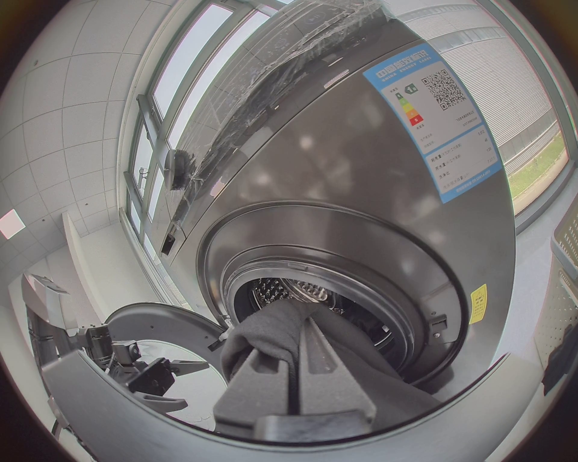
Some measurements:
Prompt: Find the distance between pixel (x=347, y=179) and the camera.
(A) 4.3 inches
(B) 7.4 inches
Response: A

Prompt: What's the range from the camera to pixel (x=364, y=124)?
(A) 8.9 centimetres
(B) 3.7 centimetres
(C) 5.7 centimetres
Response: A

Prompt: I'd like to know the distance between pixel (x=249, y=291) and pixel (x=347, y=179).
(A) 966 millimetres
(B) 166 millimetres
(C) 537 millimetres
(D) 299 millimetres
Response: D

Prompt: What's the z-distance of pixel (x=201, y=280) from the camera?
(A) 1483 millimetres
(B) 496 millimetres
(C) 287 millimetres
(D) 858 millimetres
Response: C

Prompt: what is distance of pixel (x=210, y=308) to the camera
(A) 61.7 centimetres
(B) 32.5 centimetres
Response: B

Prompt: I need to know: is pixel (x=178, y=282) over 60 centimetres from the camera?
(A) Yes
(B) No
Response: B

